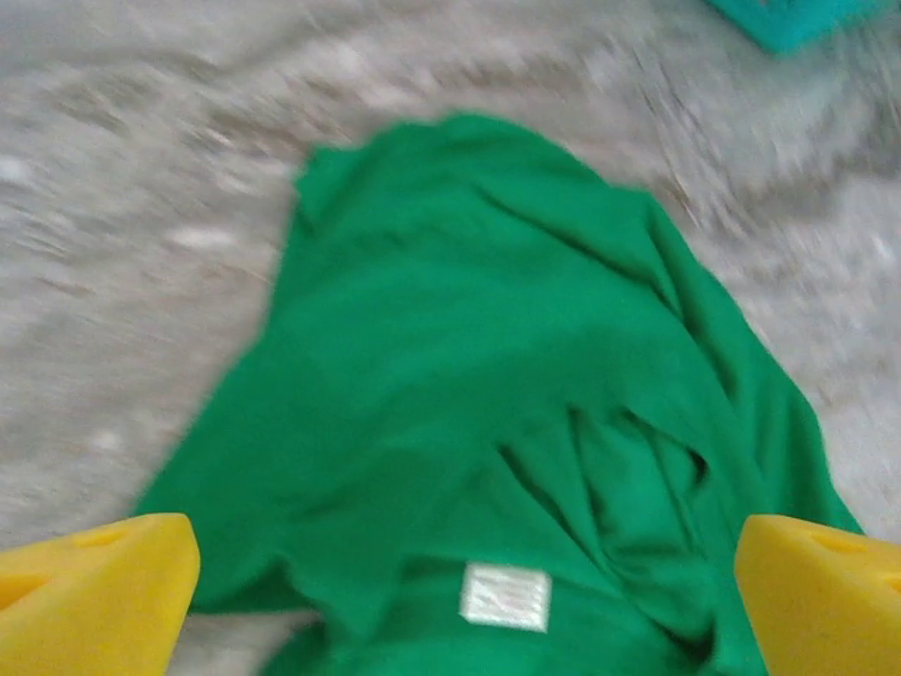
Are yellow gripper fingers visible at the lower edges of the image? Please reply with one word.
Yes
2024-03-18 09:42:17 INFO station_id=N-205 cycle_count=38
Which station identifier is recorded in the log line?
Station N-205
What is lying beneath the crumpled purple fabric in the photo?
The fabric is green; a mottled grey surface lies beneath it.
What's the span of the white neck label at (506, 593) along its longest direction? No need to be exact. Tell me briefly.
Probably 34 millimetres.
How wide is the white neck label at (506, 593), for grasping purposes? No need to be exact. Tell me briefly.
22 millimetres
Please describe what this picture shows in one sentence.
A crumpled green garment with a small white label lies on a mottled grey and brown surface, with two yellow gripper fingers at the lower corners and part of a teal object at the top right.
